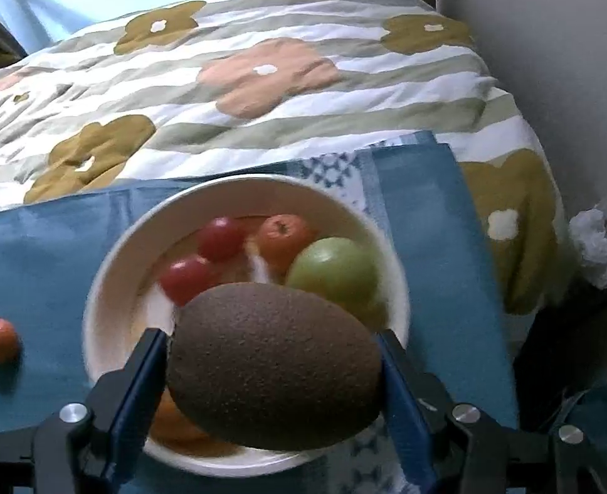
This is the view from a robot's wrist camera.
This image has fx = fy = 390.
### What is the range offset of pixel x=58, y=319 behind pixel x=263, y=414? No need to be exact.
16 centimetres

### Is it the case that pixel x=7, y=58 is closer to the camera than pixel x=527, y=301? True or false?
false

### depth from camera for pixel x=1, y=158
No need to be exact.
71 centimetres

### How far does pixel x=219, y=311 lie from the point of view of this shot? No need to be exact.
10 centimetres

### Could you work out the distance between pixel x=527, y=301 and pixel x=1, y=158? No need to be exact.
112 centimetres

